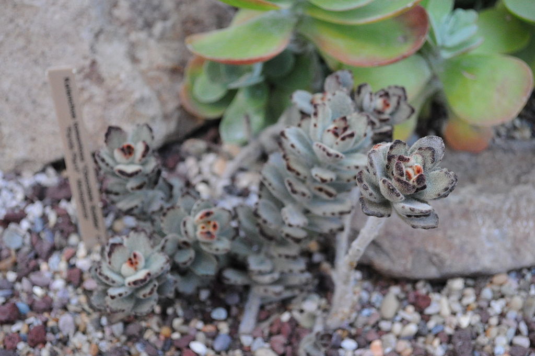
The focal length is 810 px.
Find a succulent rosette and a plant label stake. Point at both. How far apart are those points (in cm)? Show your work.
Succulent rosette: at (196, 240), depth ≈ 52.4 cm
Plant label stake: at (77, 155), depth ≈ 56.5 cm
Difference in the image plane ≈ 10.3 cm
Depth difference = 56.5 - 52.4 = 4.1 cm
Distance = √(difference in the image plane² + depth difference²) = √(10.3² + 4.1²) = 11.1 cm
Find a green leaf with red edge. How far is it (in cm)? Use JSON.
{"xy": [369, 38], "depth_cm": 58.4}
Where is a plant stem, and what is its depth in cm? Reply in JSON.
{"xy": [346, 274], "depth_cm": 52.8}
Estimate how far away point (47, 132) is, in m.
0.650
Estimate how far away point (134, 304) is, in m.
0.506
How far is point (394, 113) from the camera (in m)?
0.521
